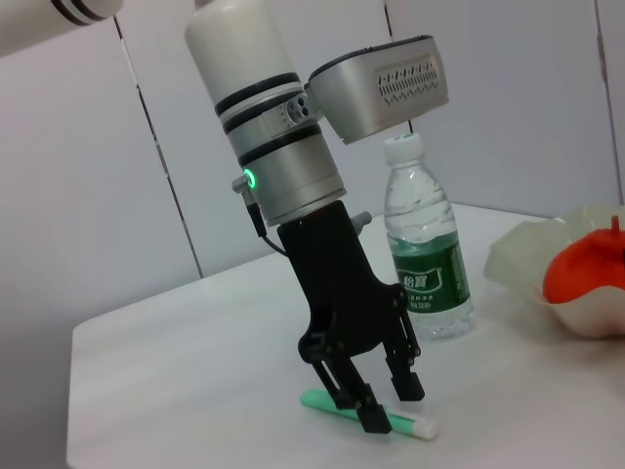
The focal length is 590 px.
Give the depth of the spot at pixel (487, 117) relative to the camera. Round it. approximately 82 cm
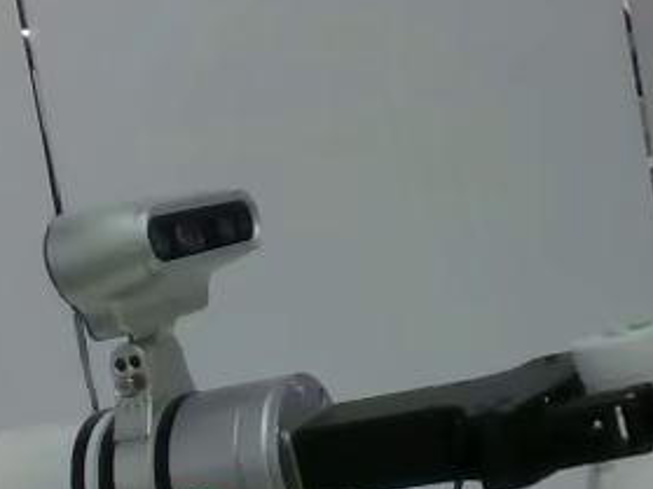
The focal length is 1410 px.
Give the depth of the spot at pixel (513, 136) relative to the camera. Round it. approximately 97 cm
